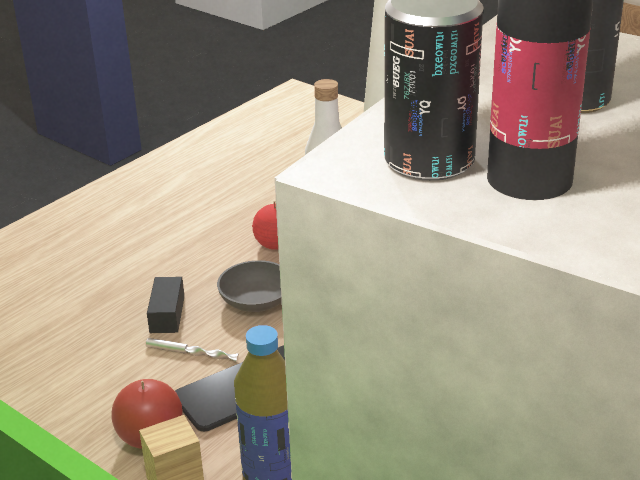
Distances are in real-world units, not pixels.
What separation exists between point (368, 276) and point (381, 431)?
0.468 ft

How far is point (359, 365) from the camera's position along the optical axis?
0.828 m

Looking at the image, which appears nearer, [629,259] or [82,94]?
[629,259]

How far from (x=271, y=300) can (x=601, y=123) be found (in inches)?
23.44

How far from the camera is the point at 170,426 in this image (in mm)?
1106

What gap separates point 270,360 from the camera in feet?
3.398

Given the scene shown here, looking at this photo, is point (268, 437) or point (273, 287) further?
point (273, 287)

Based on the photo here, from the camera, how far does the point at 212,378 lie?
1258mm

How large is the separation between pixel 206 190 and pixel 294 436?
0.770 metres

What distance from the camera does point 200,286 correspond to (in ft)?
4.678

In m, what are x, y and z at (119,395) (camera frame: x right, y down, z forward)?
(-0.211, 0.164, 1.158)

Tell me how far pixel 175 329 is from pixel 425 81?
27.17 inches

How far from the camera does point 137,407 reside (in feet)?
3.730

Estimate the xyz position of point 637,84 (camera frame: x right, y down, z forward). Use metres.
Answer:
(0.261, -0.128, 0.902)

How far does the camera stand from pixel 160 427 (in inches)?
43.51

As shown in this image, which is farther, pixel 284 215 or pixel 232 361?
pixel 232 361

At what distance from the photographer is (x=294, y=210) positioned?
2.586 ft
